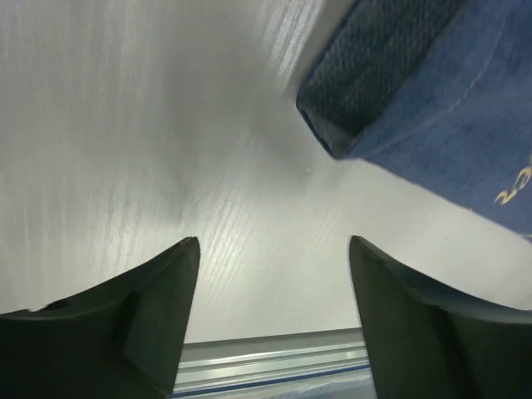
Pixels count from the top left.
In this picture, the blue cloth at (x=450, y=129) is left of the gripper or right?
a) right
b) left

a

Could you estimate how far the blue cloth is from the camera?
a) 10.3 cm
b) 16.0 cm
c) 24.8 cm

b

